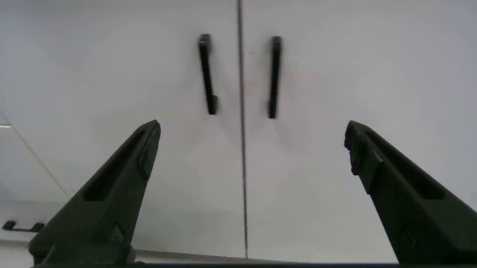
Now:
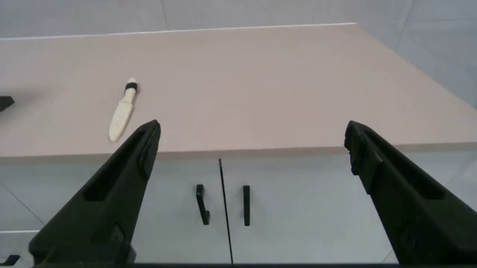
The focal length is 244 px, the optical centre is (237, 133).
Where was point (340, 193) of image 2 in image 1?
[422, 64]
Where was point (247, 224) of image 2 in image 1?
[271, 116]
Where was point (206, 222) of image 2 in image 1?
[213, 112]
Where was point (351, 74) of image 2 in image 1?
out of view
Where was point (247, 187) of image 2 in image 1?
[278, 41]
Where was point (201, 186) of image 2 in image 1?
[208, 36]
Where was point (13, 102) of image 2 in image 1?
out of view
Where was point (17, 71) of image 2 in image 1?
out of view
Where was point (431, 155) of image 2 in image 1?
out of view
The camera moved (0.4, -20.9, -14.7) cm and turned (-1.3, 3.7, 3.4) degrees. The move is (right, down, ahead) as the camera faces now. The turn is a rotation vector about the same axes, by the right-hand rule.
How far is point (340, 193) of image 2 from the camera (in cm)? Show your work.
In image 1: (422, 64)
Lens distortion: small
Without the rotation = (422, 64) rotated by (1.3, -3.7, -3.4) degrees = (395, 51)
Shift in y = 51 - 193 = -142 px
Pixels from centre = 51 - 133 = -82 px
Depth = (focal length * move down - pixels from centre * move ahead) / shift = (244 * (-20.9) - (-82) * (-14.7)) / (-142) = (-5099.6 - 1205.4) / (-142) = -6305 / (-142) = 44.4 cm
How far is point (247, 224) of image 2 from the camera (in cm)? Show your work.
In image 1: (271, 116)
Lens distortion: small
Without the rotation = (271, 116) rotated by (1.3, -3.7, -3.4) degrees = (254, 109)
Shift in y = 109 - 224 = -115 px
Pixels from centre = 109 - 133 = -24 px
Depth = (focal length * move down - pixels from centre * move ahead) / shift = (244 * (-20.9) - (-24) * (-14.7)) / (-115) = (-5099.6 - 352.8) / (-115) = -5452.4 / (-115) = 47.4 cm
